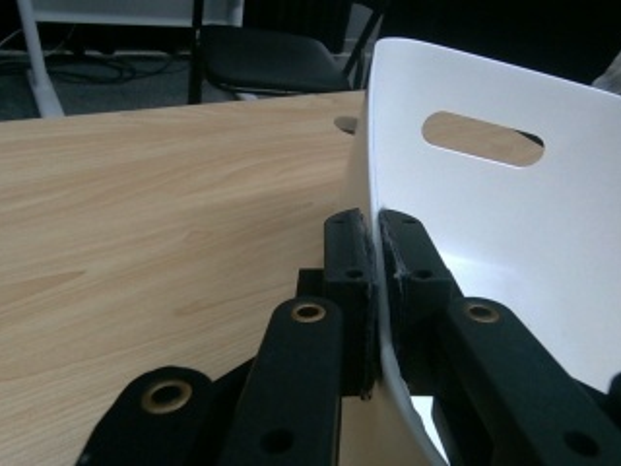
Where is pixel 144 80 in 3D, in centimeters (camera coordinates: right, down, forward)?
(-70.2, -64.7, 181.7)

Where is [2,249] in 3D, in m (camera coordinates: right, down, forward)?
(-0.185, 0.010, 0.262)

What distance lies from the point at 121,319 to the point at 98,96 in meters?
1.662

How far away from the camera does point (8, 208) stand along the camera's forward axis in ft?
0.947

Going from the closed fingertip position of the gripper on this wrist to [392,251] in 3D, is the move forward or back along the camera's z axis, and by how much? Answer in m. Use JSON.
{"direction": "back", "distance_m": 0.027}

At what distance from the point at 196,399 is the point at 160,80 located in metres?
2.017

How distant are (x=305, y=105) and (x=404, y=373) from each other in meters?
0.468

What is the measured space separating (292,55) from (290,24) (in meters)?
1.040

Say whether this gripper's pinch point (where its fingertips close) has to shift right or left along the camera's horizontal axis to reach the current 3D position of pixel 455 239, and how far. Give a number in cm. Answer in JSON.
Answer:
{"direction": "right", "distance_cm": 9.0}

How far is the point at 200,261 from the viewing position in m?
0.283

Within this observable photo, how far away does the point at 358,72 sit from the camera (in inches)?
46.32

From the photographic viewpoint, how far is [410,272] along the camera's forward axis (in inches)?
3.04

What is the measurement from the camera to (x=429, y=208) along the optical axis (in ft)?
0.954

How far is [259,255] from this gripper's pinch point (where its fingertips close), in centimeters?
19.2

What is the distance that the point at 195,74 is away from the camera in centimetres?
106.5

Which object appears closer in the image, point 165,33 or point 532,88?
point 532,88

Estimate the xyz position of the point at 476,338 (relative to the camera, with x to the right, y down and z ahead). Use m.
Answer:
(0.026, 0.016, 0.064)

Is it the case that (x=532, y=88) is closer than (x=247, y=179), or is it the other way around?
(x=532, y=88)

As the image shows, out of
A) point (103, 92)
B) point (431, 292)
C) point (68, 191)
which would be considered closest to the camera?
point (431, 292)

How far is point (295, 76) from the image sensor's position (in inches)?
41.06

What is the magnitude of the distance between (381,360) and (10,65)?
203.4cm

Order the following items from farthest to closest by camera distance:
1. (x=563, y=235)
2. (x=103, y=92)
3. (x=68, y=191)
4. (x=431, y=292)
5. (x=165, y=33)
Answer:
1. (x=165, y=33)
2. (x=103, y=92)
3. (x=68, y=191)
4. (x=563, y=235)
5. (x=431, y=292)

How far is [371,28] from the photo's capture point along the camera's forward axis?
105.6 centimetres

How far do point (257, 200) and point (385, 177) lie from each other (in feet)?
0.377

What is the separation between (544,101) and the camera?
0.834 ft

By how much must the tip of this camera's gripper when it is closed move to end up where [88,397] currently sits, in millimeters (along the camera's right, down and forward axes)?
(-120, 70, 90)

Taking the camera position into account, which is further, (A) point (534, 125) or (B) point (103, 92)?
(B) point (103, 92)
